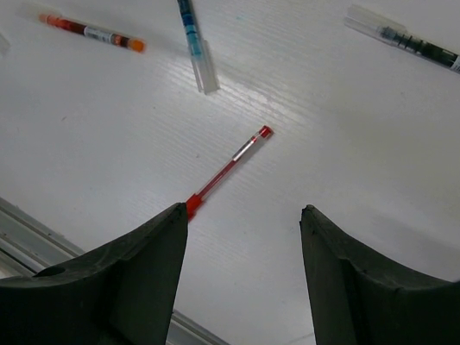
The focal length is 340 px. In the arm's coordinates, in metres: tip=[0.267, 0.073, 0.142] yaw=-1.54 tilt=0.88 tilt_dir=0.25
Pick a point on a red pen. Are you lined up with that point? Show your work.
Red pen: pixel (227, 169)
Spot straight below the gripper: (291, 188)
Offset right in the picture: about -0.054 m
Offset up in the picture: about 0.015 m
Picture right, in the arm's axes = (cos(yaw), sin(yaw)) = (cos(-1.54), sin(-1.54)) = (0.031, -1.000)
Picture up, in the arm's axes = (-sin(yaw), cos(yaw)) = (1.000, 0.031)
Move = offset right * picture right + offset up * picture up = -0.054 * (0.031, -1.000) + 0.015 * (1.000, 0.031) = (0.013, 0.054) m
Goal = tip + move = (0.267, 0.073) + (0.013, 0.054) = (0.280, 0.127) m
Distance to move = sqrt(0.013^2 + 0.054^2) = 0.056 m
Lined up (within 0.02 m)? 0.056 >= 0.02, so no
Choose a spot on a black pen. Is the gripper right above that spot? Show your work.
Black pen: pixel (443, 52)
Spot straight below the gripper: (291, 188)
Offset right in the picture: about 0.108 m
Offset up in the picture: about 0.098 m
Picture right, in the arm's axes = (cos(yaw), sin(yaw)) = (cos(-1.54), sin(-1.54)) = (0.031, -1.000)
Picture up, in the arm's axes = (-sin(yaw), cos(yaw)) = (1.000, 0.031)
Move = offset right * picture right + offset up * picture up = 0.108 * (0.031, -1.000) + 0.098 * (1.000, 0.031) = (0.101, -0.105) m
Goal = tip + move = (0.267, 0.073) + (0.101, -0.105) = (0.368, -0.032) m
Distance to move = sqrt(0.101^2 + (-0.105)^2) = 0.146 m
Lined up (within 0.02 m)? 0.146 >= 0.02, so no
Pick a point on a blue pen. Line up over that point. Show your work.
Blue pen: pixel (191, 33)
Spot straight below the gripper: (291, 188)
Offset right in the picture: about -0.082 m
Offset up in the picture: about 0.129 m
Picture right, in the arm's axes = (cos(yaw), sin(yaw)) = (cos(-1.54), sin(-1.54)) = (0.031, -1.000)
Picture up, in the arm's axes = (-sin(yaw), cos(yaw)) = (1.000, 0.031)
Move = offset right * picture right + offset up * picture up = -0.082 * (0.031, -1.000) + 0.129 * (1.000, 0.031) = (0.126, 0.086) m
Goal = tip + move = (0.267, 0.073) + (0.126, 0.086) = (0.393, 0.159) m
Distance to move = sqrt(0.126^2 + 0.086^2) = 0.153 m
Lined up to begin with (within 0.02 m)? 0.153 >= 0.02, so no
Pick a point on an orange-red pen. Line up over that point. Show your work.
Orange-red pen: pixel (89, 31)
Spot straight below the gripper: (291, 188)
Offset right in the picture: about -0.184 m
Offset up in the picture: about 0.141 m
Picture right, in the arm's axes = (cos(yaw), sin(yaw)) = (cos(-1.54), sin(-1.54)) = (0.031, -1.000)
Picture up, in the arm's axes = (-sin(yaw), cos(yaw)) = (1.000, 0.031)
Move = offset right * picture right + offset up * picture up = -0.184 * (0.031, -1.000) + 0.141 * (1.000, 0.031) = (0.135, 0.188) m
Goal = tip + move = (0.267, 0.073) + (0.135, 0.188) = (0.402, 0.261) m
Distance to move = sqrt(0.135^2 + 0.188^2) = 0.231 m
Lined up to begin with (within 0.02 m)? 0.231 >= 0.02, so no
